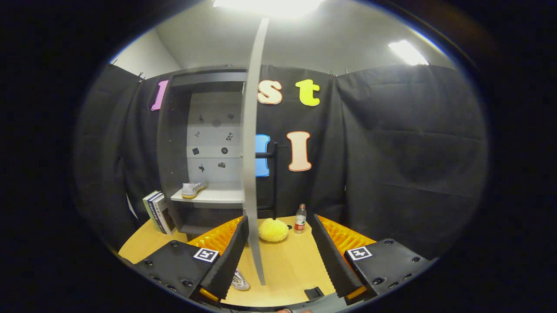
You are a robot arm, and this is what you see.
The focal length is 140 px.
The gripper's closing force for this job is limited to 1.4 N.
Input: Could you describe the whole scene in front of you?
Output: I see a light wooden tabletop through a round fisheye view, with a yellow rounded object, a bottle and some books on it. A grey cabinet with an open door stands behind, with a shoe on its shelf. Black curtains with large colourful characters hang in the background, and my two gripper fingers show at the bottom.
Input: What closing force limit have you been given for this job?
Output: My closing force is limited to 1.4 N.
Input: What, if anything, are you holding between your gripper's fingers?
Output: Nothing that I can clearly see.
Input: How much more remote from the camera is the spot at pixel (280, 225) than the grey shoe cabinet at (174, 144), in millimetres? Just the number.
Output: 186
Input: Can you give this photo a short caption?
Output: A gripper's fisheye view of a wooden tabletop and a grey cabinet, with large colourful characters on black curtains behind.
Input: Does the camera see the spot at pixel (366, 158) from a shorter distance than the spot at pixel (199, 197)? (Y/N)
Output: N.
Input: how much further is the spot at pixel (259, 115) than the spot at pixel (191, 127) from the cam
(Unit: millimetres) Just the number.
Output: 210
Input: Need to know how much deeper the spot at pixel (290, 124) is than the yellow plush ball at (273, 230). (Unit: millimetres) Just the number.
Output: 288
